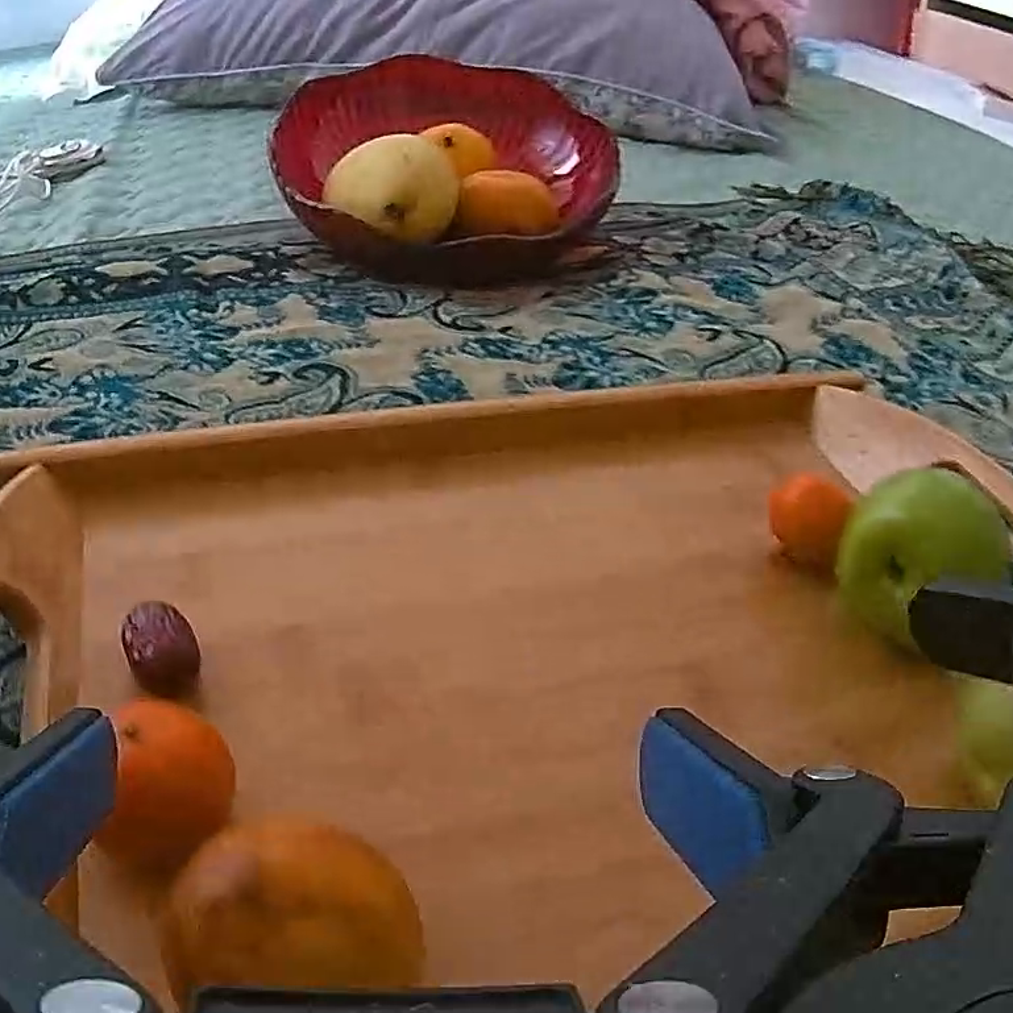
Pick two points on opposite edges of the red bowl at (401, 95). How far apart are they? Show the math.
True span ≈ 21.5 cm
Edge pixels: (269, 144), (611, 200)
Span in pixels = √((611 − 269)² + (200 − 144)²) = 347 px
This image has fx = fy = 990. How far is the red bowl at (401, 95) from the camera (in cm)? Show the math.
Distance = focal length × true span ÷ span in pixels = 990 × 21.5 ÷ 347 = 61.3 cm
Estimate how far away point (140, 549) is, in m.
0.331
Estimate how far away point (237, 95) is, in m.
0.956
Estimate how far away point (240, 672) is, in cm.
28.5
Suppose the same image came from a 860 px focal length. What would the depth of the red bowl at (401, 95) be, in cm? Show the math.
Distance = focal length × true span ÷ span in pixels = 860 × 21.5 ÷ 347 = 53.3 cm
